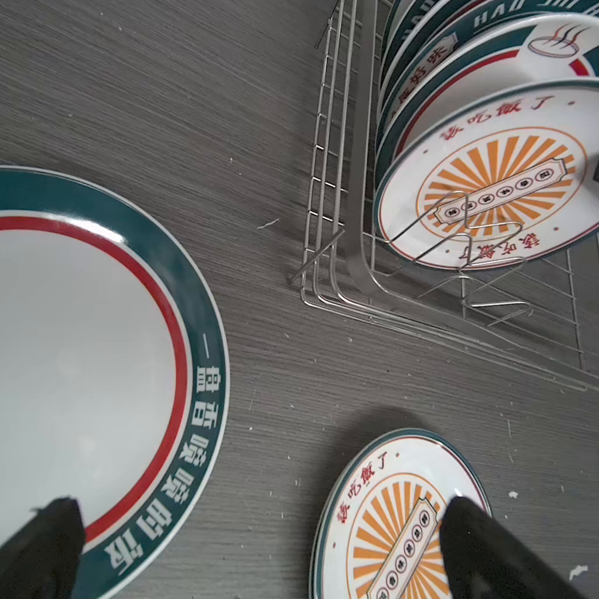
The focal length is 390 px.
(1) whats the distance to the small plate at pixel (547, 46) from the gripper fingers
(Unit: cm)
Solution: 30.7
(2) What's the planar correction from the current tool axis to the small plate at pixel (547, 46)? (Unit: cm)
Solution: 18.4 to the right and 11.1 up
